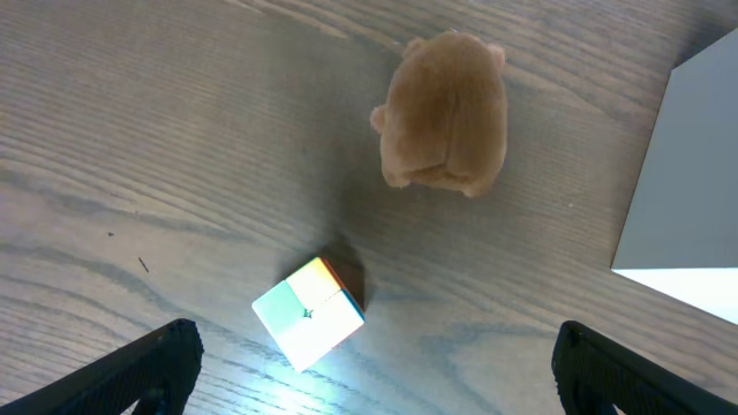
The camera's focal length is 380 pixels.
If the picture were rotated 90 degrees clockwise, would the small multicoloured cube @ x=308, y=311 appear below or above the plush @ x=439, y=121?
Answer:
above
Which of the plush @ x=439, y=121 or the small multicoloured cube @ x=308, y=311 would a wiper moving upward from the image's bottom border reach sooner?
Answer:
the small multicoloured cube
Were the plush @ x=439, y=121 swapped with the small multicoloured cube @ x=308, y=311, would the plush @ x=439, y=121 move toward the right side of the frame?
Answer:
no
